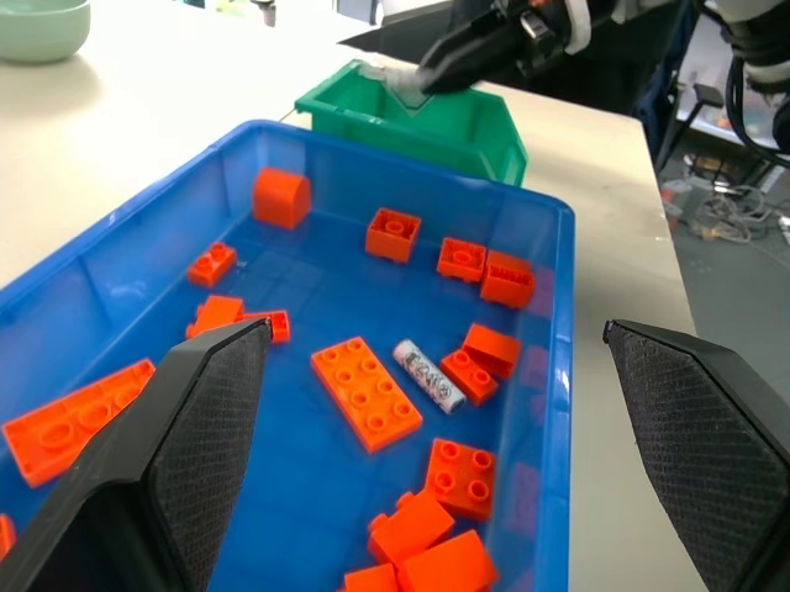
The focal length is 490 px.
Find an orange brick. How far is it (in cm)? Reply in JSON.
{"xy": [383, 416], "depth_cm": 22.1}
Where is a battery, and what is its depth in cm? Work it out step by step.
Location: (407, 354)
Edges: (397, 345), (458, 407)
Apparent size = √((458 - 397)² + (407 - 345)²) = 87 px
Real size ≈ 4.6 cm
Distance = focal length × real size / apparent size = 490 × 4.6 / 87 = 25.9 cm
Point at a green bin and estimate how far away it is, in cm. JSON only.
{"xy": [459, 116], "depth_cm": 40.9}
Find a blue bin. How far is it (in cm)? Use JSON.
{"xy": [108, 302], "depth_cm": 23.0}
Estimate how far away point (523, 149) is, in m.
0.42
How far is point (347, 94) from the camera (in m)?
0.40
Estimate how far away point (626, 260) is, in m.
0.39
